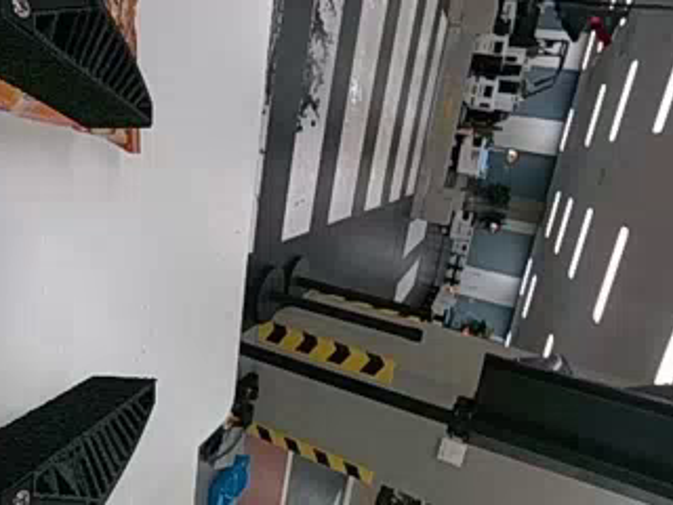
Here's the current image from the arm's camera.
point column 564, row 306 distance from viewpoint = 7.65 meters
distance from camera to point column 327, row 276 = 3.56 meters
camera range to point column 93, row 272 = 0.41 meters
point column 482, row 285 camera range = 12.75 meters
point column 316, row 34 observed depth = 2.38 meters
